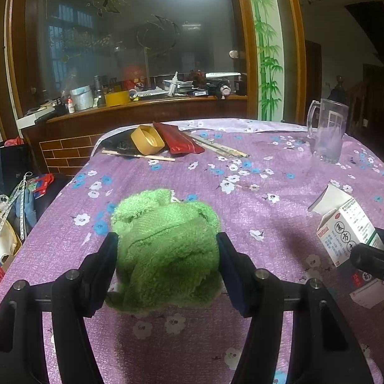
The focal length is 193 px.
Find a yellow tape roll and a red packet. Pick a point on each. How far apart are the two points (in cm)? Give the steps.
Yellow tape roll: at (147, 139), depth ≈ 43.1 cm
Red packet: at (179, 137), depth ≈ 45.3 cm
Offset across the image ≈ 7.4 cm
Depth offset = 45.3 − 43.1 = 2.2 cm
Straight-line distance = √(offset across the image² + depth offset²) = √(7.4² + 2.2²) = 7.7 cm
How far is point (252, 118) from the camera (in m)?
0.745
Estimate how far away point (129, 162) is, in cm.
41.1
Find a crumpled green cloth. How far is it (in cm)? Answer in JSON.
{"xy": [166, 252], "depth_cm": 8.5}
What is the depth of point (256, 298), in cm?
6.4
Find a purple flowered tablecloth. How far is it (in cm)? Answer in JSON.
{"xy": [247, 202], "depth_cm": 25.6}
